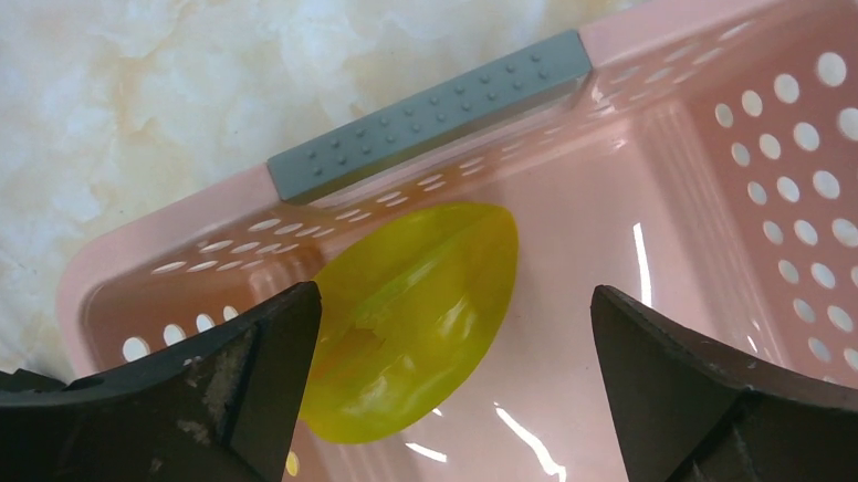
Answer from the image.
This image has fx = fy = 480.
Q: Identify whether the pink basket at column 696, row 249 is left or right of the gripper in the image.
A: Right, no doubt.
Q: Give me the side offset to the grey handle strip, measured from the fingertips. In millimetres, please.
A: Roughly 5 mm to the left for the grey handle strip.
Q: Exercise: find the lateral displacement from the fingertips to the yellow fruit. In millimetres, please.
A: 10 mm to the left.
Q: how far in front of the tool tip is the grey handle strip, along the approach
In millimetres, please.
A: Around 10 mm forward.
